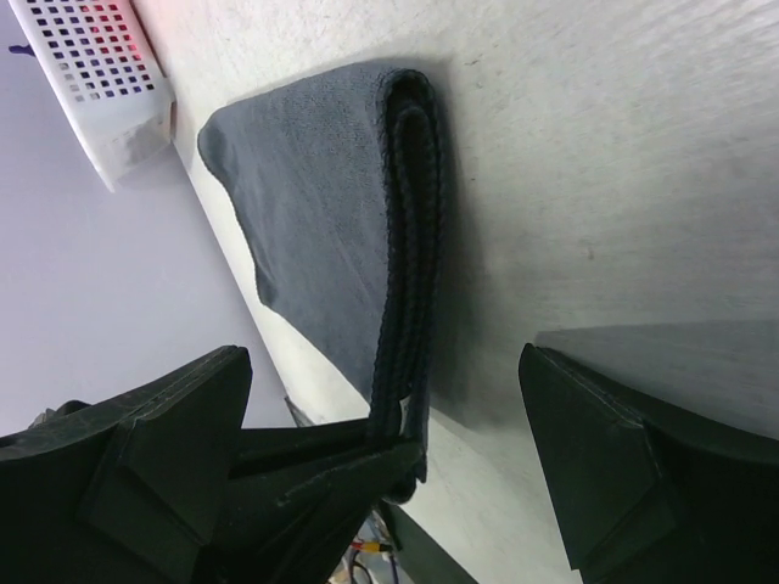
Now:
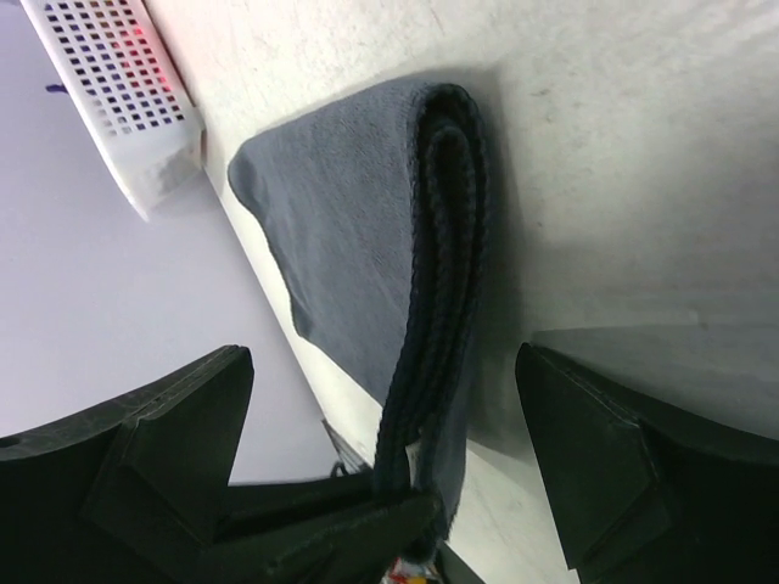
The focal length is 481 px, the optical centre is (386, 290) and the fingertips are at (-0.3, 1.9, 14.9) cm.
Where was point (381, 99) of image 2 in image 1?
[349, 79]
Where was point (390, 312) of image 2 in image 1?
[350, 277]
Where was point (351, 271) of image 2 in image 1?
[315, 239]
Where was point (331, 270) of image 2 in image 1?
[296, 239]
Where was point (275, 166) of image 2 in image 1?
[246, 135]
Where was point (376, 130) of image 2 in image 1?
[343, 107]
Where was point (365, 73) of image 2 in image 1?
[330, 45]
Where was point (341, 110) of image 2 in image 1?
[312, 86]
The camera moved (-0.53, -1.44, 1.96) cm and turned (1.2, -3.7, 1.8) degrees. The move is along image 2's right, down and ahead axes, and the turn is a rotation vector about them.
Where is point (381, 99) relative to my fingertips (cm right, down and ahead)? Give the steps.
Same point in image 1: (349, 79)
Lens distortion: small
Without the rotation = (349, 79) rotated by (-1.2, 3.7, -1.8) degrees = (374, 92)
Shift in x = 374 − 381 = -7 px, too small to triangulate
Depth by eye ≈ 14.4 cm
Right of the camera = (x − centre x) × depth / focal length = (381 − 386) × 14.4 / 481 = -0.1 cm
Down from the camera = (y − centre y) × depth / focal length = (99 − 290) × 14.4 / 481 = -5.7 cm
From the fingertips = (right, down, depth) − fingertips = (-0.1, -5.7, 14.4) − (-0.3, 1.9, 14.9) = (0.2, -7.6, -0.5) cm
Would the fingertips close on that exact spot? no
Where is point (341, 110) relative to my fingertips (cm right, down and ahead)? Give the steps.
Same point in image 1: (312, 86)
Lens distortion: small
Without the rotation = (312, 86) rotated by (-1.2, 3.7, -1.8) degrees = (338, 101)
Shift in y = 101 − 110 = -9 px, too small to triangulate
Depth by eye ≈ 17.2 cm
Right of the camera = (x − centre x) × depth / focal length = (341 − 386) × 17.2 / 481 = -1.6 cm
Down from the camera = (y − centre y) × depth / focal length = (110 − 290) × 17.2 / 481 = -6.4 cm
From the fingertips = (right, down, depth) − fingertips = (-1.6, -6.4, 17.2) − (-0.3, 1.9, 14.9) = (-1.3, -8.3, 2.3) cm
Would the fingertips close on that exact spot? no
